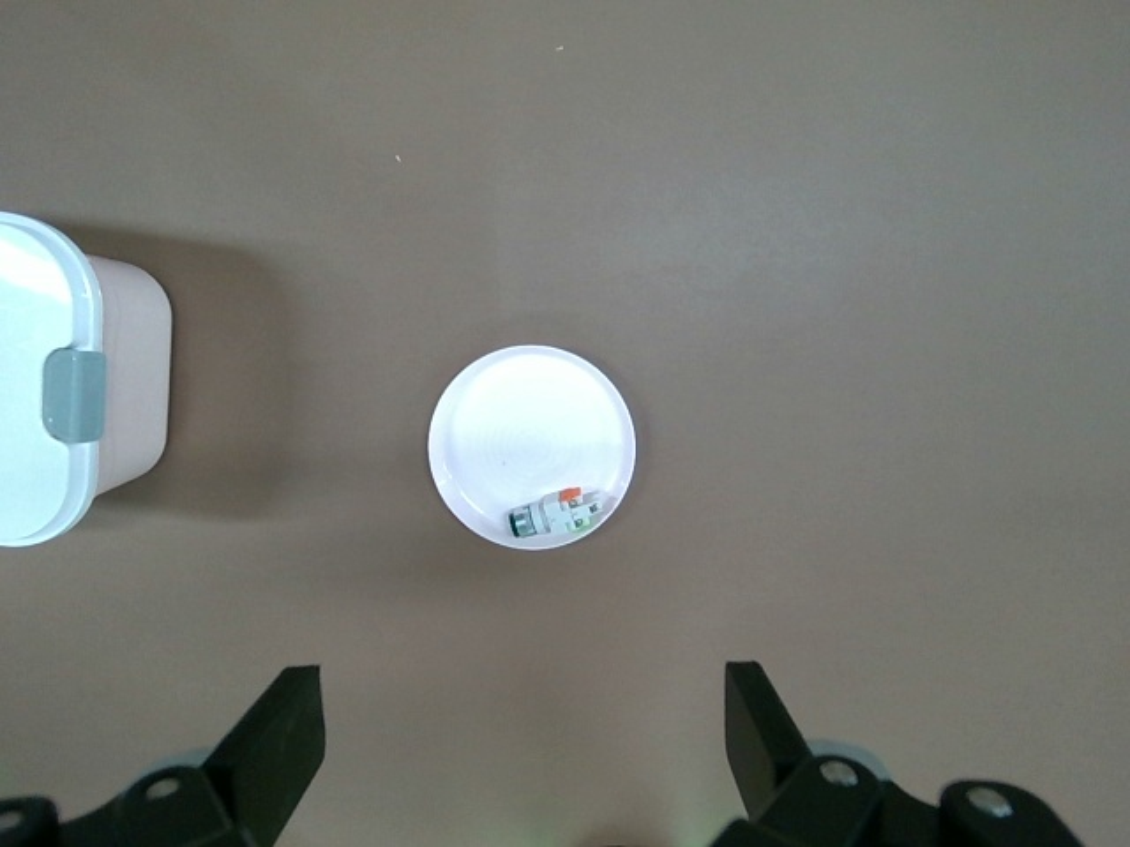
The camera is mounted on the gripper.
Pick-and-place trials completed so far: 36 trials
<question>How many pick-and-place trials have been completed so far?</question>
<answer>36 trials</answer>
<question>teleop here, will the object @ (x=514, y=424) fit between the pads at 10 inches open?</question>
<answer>yes</answer>
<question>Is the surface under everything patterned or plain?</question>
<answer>Plain, with a few tiny specks</answer>
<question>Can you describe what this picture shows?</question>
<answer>A small white toy-like object with an orange part lies on a round white plate on a plain brownish surface, with a lidded container at the left and black gripper fingers at the bottom.</answer>
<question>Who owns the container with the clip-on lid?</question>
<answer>I can't tell from the photo who owns it.</answer>
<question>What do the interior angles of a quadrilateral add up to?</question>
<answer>360 degrees</answer>
